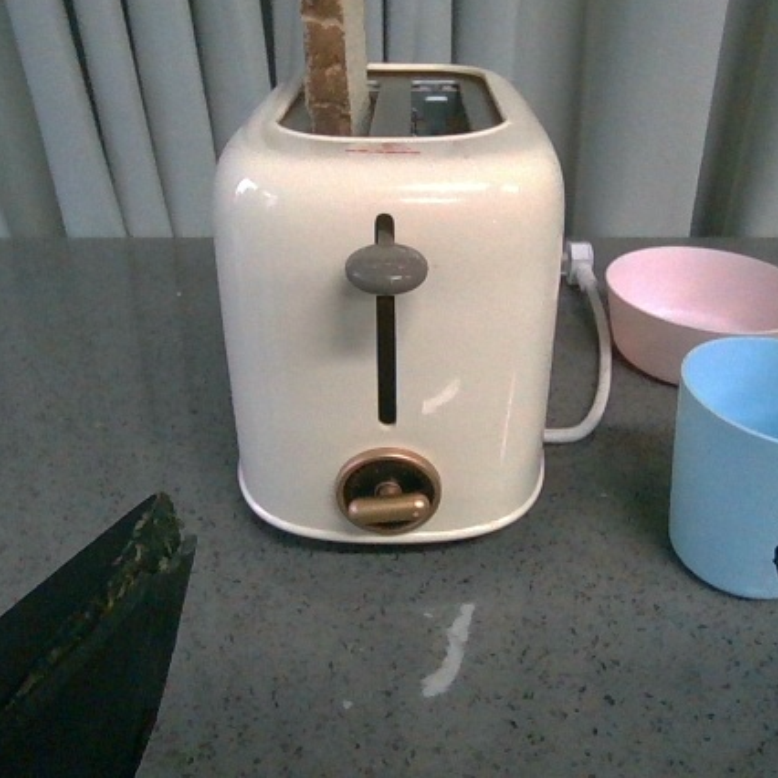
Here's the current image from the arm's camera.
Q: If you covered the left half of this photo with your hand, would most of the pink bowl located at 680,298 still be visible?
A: yes
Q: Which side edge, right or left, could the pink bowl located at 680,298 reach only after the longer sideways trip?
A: left
